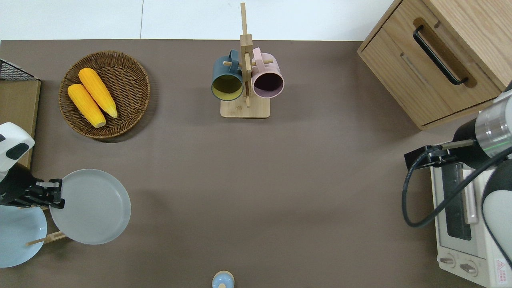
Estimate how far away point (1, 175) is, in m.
0.445
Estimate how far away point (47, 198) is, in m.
0.563
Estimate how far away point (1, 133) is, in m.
0.460
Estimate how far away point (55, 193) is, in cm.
54.5
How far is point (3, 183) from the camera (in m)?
0.459
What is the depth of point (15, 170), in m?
0.477
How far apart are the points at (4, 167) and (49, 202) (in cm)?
15.1
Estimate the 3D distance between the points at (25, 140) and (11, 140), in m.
0.019
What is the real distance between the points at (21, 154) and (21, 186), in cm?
6.4
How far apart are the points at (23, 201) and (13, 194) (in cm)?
6.6
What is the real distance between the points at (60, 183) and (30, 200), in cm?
7.3
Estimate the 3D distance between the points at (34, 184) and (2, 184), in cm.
5.6
